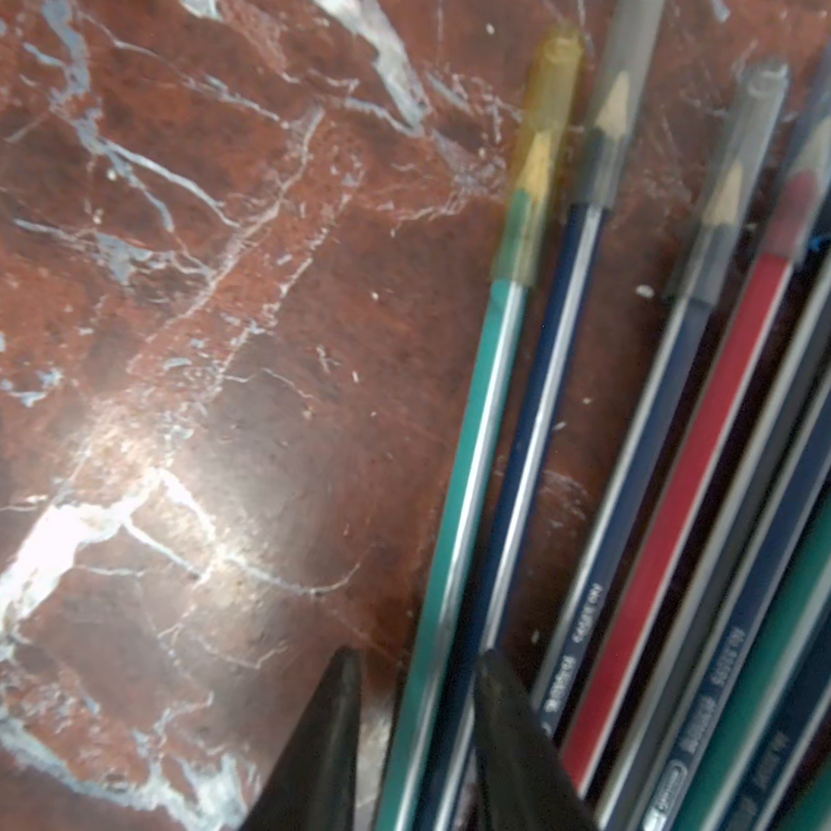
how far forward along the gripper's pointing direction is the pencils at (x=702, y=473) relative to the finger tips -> Approximately 2.1 centimeters
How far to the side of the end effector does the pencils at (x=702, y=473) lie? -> Right by 5.6 centimeters
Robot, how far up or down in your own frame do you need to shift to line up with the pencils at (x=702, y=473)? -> Up by 2.7 centimeters
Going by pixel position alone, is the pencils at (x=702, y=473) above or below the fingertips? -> Above
